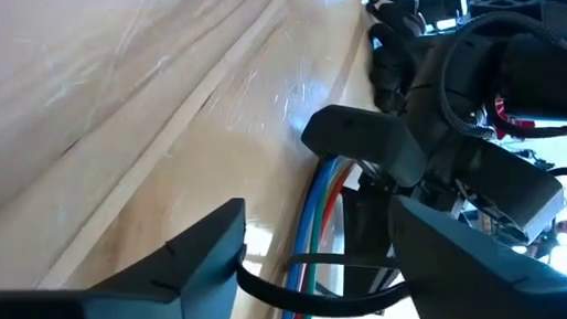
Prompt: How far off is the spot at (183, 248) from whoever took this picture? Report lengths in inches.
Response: The depth is 2.7 inches.

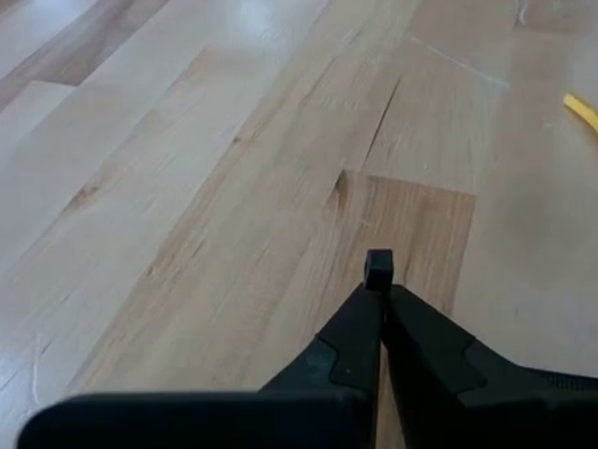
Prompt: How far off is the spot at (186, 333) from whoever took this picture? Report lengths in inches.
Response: The depth is 5.2 inches.

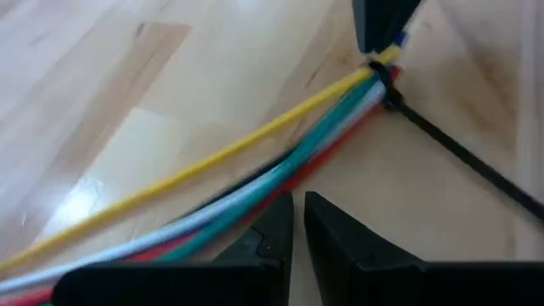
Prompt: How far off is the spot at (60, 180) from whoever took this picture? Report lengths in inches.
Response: The depth is 5.9 inches.

